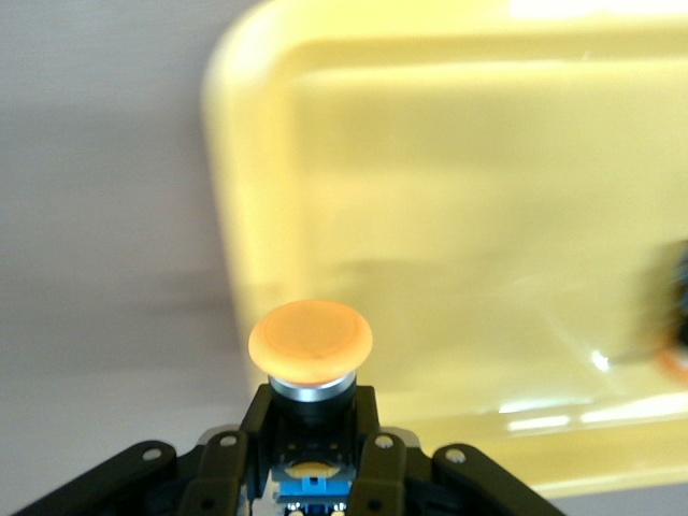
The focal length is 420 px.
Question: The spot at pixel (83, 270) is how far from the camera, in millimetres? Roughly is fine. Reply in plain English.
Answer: The depth is 186 mm.

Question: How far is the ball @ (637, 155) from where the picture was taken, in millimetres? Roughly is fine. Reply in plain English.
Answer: I don't see the ball anywhere in the frame.

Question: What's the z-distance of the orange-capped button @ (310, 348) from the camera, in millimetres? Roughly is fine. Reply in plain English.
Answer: The orange-capped button @ (310, 348) sits about 127 mm away.

